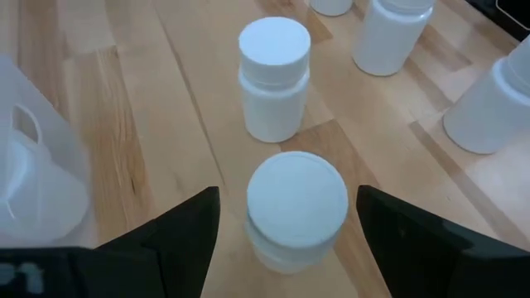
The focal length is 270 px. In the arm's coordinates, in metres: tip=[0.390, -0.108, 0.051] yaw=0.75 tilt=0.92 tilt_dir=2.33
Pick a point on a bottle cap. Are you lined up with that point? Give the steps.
Bottle cap: at (275, 38)
Going straight down, the gripper lands at: (291, 198)
Offset right in the picture: about -0.005 m
Offset up in the picture: about 0.074 m
Picture right, in the arm's axes = (cos(yaw), sin(yaw)) = (cos(0.75), sin(0.75)) = (0.732, 0.682)
Picture up, in the arm's axes = (-sin(yaw), cos(yaw)) = (-0.682, 0.732)
Move = offset right * picture right + offset up * picture up = -0.005 * (0.732, 0.682) + 0.074 * (-0.682, 0.732) = (-0.054, 0.051) m
Target = tip + move = (0.390, -0.108) + (-0.054, 0.051) = (0.336, -0.057) m
Length of the move = sqrt((-0.054)^2 + 0.051^2) = 0.074 m
Lined up (within 0.02 m)? 0.074 >= 0.02, so no
